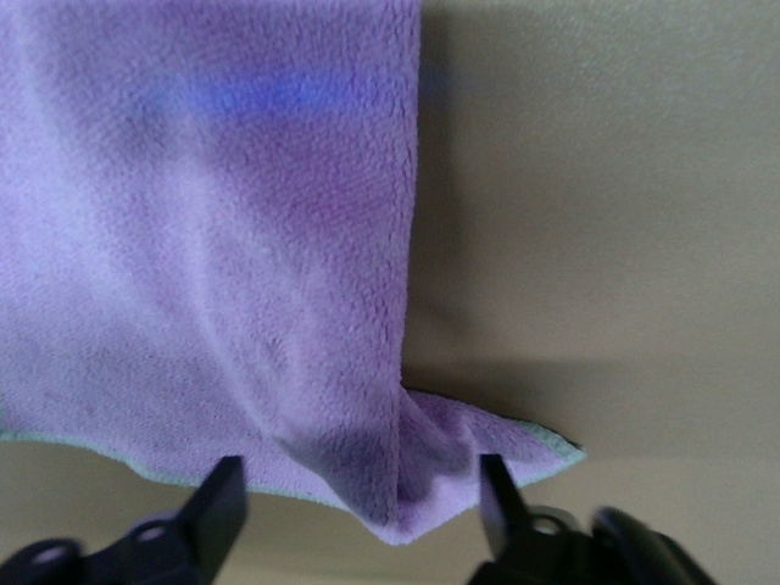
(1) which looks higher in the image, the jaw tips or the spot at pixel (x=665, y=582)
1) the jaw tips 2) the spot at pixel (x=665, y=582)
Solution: 1
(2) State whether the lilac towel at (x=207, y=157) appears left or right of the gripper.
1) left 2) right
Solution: 1
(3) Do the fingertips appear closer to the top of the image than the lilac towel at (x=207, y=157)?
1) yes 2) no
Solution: 2
